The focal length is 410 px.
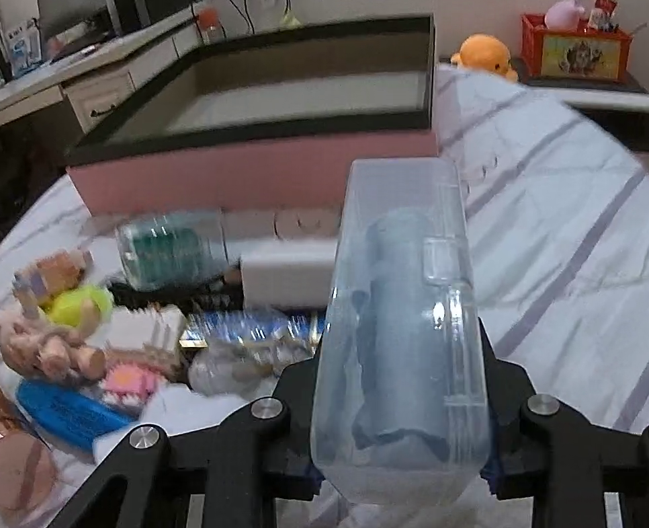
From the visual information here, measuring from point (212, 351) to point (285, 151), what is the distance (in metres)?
0.117

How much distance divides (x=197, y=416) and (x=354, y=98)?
29.7 centimetres

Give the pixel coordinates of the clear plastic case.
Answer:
(400,337)

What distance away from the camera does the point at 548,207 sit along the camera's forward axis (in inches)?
7.94

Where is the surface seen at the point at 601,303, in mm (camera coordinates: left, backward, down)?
(-120, -152, 20)

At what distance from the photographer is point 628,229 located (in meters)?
0.175

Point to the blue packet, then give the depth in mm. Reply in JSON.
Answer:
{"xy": [67, 411], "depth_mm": 159}

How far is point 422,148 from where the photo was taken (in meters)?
0.205

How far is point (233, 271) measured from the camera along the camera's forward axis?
0.199 m

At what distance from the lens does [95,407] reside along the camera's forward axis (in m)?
0.161

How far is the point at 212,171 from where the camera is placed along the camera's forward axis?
0.815 feet

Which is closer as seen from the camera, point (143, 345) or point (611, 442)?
point (611, 442)

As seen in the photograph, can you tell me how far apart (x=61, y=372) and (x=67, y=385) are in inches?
0.48

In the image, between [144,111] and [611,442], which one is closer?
[611,442]

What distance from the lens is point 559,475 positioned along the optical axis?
5.4 centimetres

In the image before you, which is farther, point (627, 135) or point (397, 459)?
point (627, 135)

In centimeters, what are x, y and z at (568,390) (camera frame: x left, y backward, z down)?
(-8.9, -13.1, 5.0)

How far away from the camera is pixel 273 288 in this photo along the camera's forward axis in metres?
0.176

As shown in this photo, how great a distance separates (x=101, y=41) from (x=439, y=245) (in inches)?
60.67
